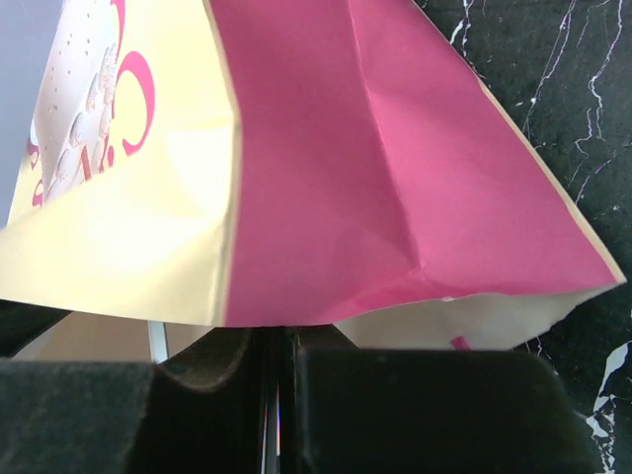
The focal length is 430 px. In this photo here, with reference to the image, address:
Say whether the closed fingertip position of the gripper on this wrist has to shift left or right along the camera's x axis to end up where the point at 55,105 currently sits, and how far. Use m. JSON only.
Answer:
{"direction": "left", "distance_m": 0.113}

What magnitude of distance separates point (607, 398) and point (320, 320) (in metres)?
0.129

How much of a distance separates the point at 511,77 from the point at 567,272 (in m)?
0.093

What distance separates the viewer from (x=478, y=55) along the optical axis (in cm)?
19.2

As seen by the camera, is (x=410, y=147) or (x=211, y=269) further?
(x=410, y=147)

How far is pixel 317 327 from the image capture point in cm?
10.0

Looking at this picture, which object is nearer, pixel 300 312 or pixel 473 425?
pixel 473 425

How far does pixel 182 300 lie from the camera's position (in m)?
0.090

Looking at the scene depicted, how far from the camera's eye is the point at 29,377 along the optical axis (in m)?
0.032

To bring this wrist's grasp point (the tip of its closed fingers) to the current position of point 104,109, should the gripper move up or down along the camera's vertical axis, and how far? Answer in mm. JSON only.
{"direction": "up", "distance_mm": 66}

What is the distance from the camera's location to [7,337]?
0.134 metres

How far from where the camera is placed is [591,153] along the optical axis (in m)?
0.163

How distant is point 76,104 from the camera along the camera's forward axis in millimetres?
182

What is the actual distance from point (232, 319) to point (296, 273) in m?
0.019

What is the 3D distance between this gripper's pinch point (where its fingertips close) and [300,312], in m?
0.046

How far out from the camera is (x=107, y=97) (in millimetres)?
152

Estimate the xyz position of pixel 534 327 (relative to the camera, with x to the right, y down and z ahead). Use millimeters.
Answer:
(87, 36, 172)

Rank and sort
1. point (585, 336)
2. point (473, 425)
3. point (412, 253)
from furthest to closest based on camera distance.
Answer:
point (585, 336)
point (412, 253)
point (473, 425)

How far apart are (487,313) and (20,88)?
22.52 inches

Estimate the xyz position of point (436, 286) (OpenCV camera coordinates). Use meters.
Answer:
(0.033, 0.014, 0.119)

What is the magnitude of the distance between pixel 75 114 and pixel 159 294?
0.435 feet

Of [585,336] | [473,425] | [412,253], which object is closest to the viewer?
[473,425]

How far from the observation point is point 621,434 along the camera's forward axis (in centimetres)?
15.8

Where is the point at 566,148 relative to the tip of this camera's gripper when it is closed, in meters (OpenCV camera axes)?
(0.111, -0.053, 0.020)

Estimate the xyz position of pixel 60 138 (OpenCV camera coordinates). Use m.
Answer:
(-0.120, -0.046, 0.197)

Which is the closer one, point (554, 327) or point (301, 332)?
point (301, 332)

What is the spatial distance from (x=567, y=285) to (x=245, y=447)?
107 mm
